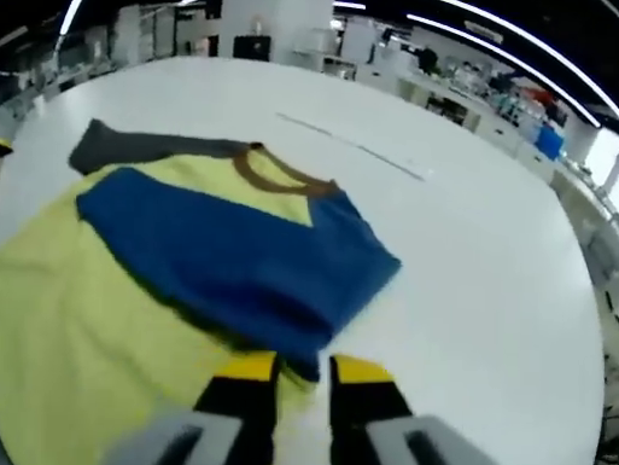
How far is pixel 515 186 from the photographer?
0.434 metres

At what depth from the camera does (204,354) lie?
5.39 inches

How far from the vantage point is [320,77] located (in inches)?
32.84

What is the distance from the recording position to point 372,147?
0.392 m

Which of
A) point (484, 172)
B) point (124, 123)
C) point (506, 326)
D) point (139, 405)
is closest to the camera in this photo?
point (139, 405)

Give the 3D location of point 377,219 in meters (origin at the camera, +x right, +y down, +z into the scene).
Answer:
(0.071, -0.014, 0.260)

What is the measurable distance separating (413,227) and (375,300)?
0.110 metres

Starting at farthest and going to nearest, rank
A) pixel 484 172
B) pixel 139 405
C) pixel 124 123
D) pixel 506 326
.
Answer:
pixel 484 172 > pixel 124 123 > pixel 506 326 > pixel 139 405

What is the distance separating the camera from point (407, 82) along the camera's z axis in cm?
200.9

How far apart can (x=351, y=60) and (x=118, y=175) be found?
2333mm

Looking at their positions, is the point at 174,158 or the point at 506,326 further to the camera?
the point at 174,158

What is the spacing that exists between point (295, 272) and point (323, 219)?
0.072 metres

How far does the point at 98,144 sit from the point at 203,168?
0.241 m

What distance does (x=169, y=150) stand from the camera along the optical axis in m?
0.298

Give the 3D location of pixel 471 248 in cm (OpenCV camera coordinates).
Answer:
(18.8, 1.8, 25.3)

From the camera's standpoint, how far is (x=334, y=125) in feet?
1.456

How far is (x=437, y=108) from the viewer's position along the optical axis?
367.3 cm

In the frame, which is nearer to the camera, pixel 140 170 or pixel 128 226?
pixel 128 226

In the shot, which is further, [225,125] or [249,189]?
[225,125]

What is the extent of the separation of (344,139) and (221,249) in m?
0.296

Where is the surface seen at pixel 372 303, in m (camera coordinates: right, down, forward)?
(0.048, 0.054, 0.186)

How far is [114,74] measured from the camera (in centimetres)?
94.6

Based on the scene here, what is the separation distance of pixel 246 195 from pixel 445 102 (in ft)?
15.606
